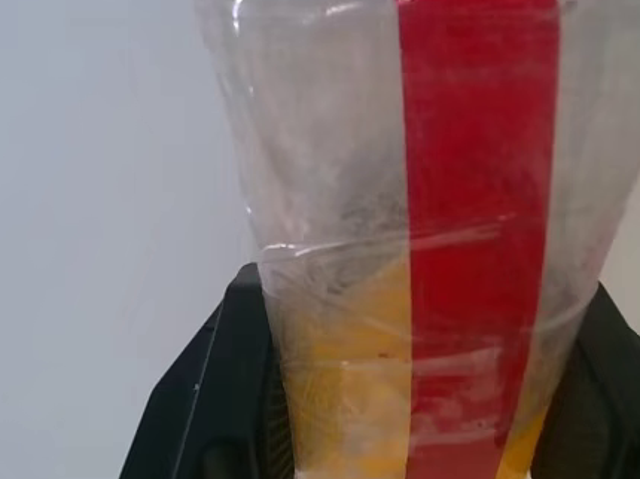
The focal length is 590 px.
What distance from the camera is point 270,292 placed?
0.07 m

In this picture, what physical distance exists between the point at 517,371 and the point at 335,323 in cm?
2.1

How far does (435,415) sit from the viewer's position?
0.07m

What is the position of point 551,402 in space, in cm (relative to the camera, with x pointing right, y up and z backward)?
(2.6, -1.9, -6.6)

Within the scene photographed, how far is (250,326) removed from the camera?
0.225ft

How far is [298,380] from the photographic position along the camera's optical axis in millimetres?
71

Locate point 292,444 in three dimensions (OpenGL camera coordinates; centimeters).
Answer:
(-0.3, -2.5, -7.3)

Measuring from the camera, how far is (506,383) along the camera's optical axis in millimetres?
64

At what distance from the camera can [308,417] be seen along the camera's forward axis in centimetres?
7.2

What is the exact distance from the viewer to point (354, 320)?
66 millimetres

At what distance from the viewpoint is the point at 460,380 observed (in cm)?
6.5

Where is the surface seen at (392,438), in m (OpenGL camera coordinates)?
(0.009, -0.023, -0.068)

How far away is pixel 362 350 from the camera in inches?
2.65

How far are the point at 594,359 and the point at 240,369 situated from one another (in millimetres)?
38
